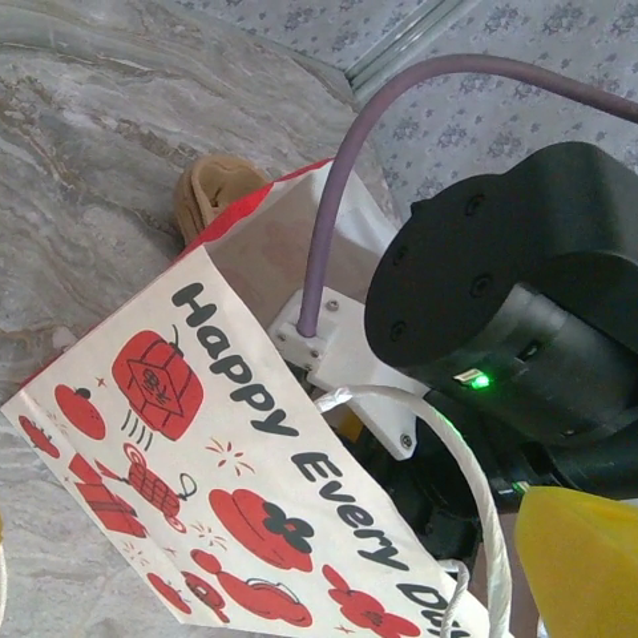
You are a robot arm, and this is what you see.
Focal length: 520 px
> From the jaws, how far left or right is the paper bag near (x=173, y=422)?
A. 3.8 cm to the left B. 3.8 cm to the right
A
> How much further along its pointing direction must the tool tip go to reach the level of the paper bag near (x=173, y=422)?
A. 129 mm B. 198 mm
A
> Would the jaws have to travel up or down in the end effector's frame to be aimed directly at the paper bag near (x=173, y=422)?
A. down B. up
A
